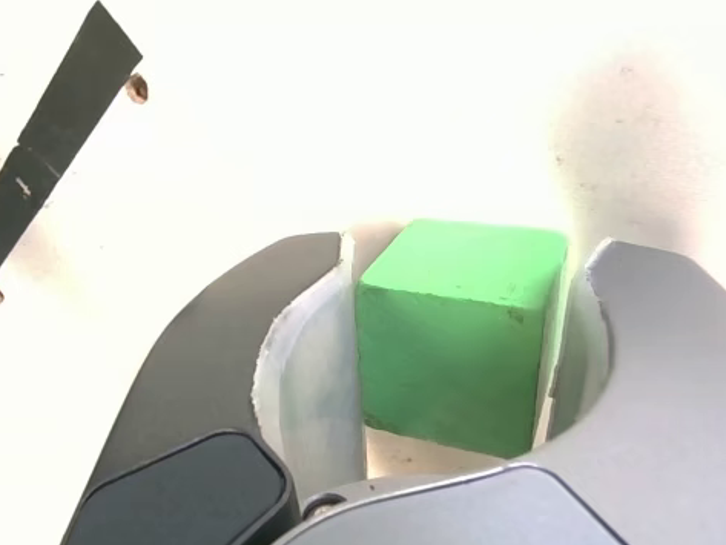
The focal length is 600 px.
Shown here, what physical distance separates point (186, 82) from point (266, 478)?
135mm

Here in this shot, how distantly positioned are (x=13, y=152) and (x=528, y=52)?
0.178 metres

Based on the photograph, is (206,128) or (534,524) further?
(206,128)

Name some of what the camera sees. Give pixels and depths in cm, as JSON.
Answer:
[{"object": "green cube", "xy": [459, 332], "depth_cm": 12.3}]

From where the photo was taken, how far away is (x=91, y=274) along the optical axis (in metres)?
0.222

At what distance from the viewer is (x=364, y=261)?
0.173 metres

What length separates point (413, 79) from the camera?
0.145 metres

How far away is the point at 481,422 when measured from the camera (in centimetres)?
12.9

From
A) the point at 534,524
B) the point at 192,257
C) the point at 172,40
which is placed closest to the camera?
the point at 534,524

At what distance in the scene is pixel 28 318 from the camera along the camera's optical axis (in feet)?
0.826

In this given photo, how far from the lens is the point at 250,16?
154 millimetres

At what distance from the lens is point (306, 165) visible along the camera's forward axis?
0.166 meters

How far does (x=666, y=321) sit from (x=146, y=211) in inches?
6.43

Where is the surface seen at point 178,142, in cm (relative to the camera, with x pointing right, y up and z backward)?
(-5.5, 3.9, -18.0)

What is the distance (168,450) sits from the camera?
71 mm

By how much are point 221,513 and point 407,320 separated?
0.231 feet

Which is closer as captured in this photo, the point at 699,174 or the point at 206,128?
the point at 699,174

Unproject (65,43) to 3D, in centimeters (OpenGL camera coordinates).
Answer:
(-9.0, 6.9, -18.0)
